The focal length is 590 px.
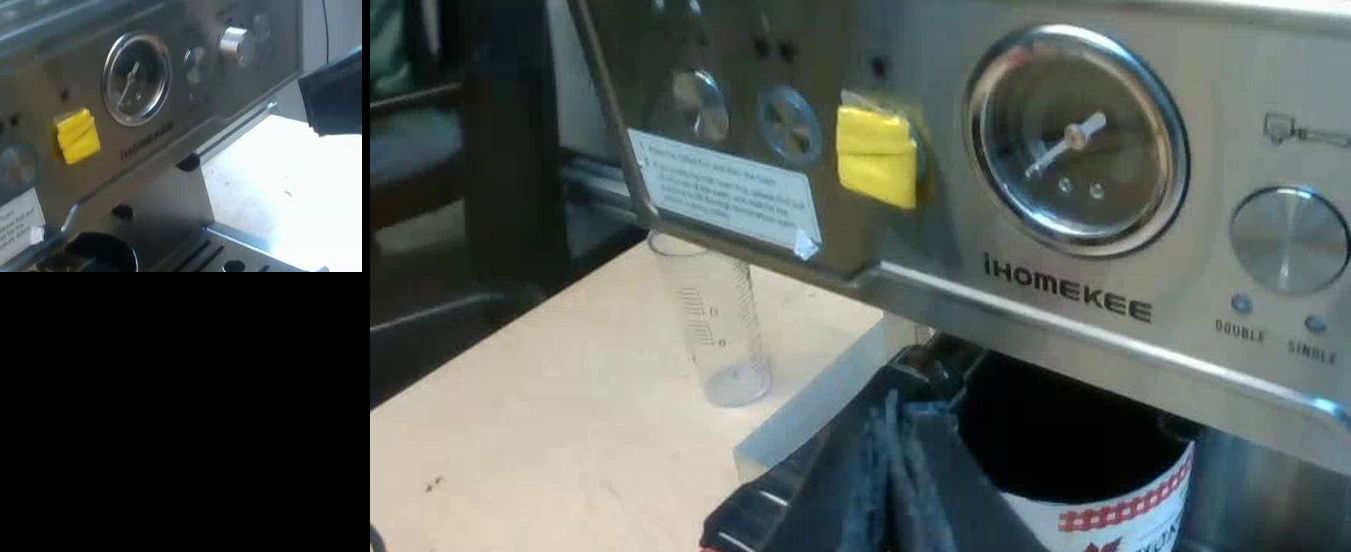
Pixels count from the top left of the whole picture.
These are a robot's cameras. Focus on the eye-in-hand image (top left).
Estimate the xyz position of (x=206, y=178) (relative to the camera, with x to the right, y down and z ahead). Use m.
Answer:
(0.032, 0.052, 0.719)

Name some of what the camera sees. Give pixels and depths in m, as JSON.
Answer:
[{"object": "round pressure gauge", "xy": [137, 77], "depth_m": 0.279}, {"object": "yellow tag", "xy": [77, 134], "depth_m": 0.254}]

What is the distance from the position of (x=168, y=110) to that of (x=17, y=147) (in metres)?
0.091

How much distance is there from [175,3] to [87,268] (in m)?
0.137

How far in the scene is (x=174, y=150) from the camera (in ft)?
1.028

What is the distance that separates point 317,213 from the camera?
633 mm

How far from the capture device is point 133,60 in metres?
0.274

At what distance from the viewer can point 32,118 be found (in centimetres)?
23.7

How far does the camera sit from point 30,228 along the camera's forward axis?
251mm

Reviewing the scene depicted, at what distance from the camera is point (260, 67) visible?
0.358 metres

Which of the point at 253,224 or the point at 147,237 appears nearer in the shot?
the point at 147,237

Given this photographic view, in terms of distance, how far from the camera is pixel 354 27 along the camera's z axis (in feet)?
5.260

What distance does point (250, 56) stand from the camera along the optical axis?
34.2 centimetres

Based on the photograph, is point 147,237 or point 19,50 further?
point 147,237

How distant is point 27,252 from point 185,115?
11.0 centimetres

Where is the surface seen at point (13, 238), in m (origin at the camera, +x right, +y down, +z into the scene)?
(-0.070, 0.043, 0.244)

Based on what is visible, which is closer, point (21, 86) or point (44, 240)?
point (21, 86)

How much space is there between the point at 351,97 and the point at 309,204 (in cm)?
42.1
